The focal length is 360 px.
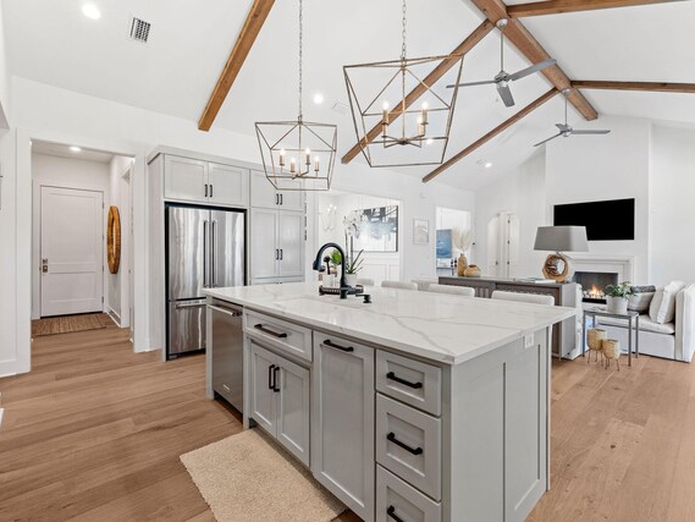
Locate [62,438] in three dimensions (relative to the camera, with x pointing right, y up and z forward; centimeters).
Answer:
(-189, -118, 248)

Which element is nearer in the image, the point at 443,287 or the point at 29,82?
the point at 443,287

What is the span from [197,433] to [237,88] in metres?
3.81

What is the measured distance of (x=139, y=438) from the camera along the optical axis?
2465mm

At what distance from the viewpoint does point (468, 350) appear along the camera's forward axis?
3.84 feet

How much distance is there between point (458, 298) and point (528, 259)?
6.99 metres

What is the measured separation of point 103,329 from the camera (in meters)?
5.65

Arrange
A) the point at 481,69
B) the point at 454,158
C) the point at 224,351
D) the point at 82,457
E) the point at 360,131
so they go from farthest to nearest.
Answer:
the point at 454,158 → the point at 360,131 → the point at 481,69 → the point at 224,351 → the point at 82,457

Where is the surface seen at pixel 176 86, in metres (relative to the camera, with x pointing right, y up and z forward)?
(-1.95, 2.00, 4.22)

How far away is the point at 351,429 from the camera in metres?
1.55

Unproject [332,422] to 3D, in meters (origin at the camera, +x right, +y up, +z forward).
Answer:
(-0.06, -0.73, 1.65)

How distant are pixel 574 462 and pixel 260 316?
2.05m

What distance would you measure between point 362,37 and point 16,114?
3.66 metres

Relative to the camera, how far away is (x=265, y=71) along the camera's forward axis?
4281mm

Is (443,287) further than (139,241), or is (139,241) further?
(139,241)

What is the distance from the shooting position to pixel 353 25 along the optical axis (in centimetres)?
394

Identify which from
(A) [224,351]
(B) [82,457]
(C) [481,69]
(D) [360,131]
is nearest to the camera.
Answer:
(B) [82,457]

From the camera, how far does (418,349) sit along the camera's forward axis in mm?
1216

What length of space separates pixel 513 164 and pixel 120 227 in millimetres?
8511

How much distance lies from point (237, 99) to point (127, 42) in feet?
4.16

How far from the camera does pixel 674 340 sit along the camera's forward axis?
391 cm

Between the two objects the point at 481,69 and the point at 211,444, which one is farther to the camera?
the point at 481,69

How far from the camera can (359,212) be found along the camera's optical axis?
31.1ft
